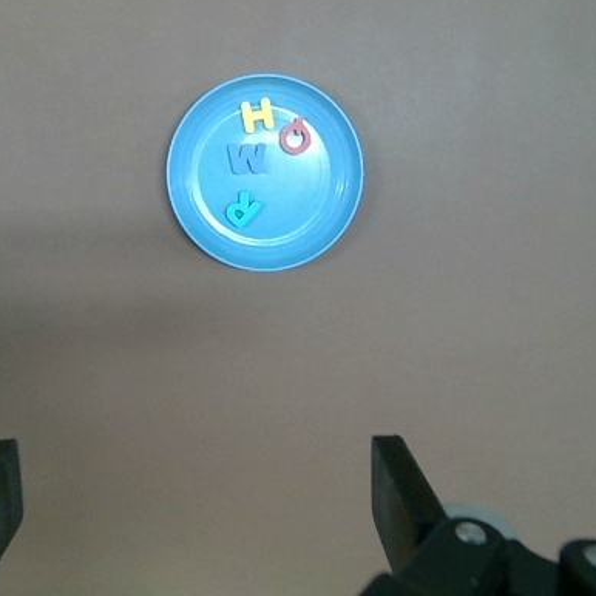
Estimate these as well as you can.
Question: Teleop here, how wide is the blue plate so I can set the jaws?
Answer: 20 cm

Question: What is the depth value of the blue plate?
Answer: 62 cm

